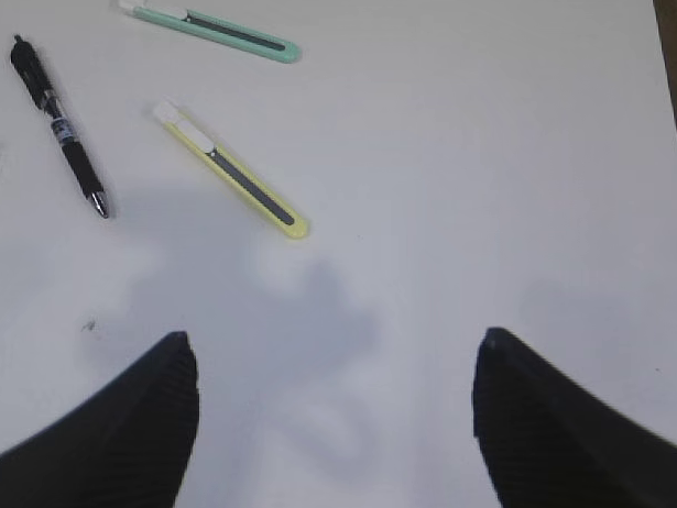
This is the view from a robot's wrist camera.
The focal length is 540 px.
1. Estimate how far from the lens the spot at pixel (x=159, y=426) is.
A: 0.342 m
B: 0.096 m
C: 0.181 m
D: 0.051 m
B: 0.096 m
2. Need depth of the spot at pixel (x=545, y=118) from the camera.
A: 0.391 m
B: 0.197 m
C: 0.278 m
A: 0.391 m
3. Any idea how far the spot at pixel (x=394, y=238) is from the spot at pixel (x=128, y=64)?
A: 0.147 m
B: 0.217 m
B: 0.217 m
4. What's nearer the camera in this picture, the spot at pixel (x=468, y=364) or the spot at pixel (x=555, y=489)?
A: the spot at pixel (x=555, y=489)
B: the spot at pixel (x=468, y=364)
A: the spot at pixel (x=555, y=489)
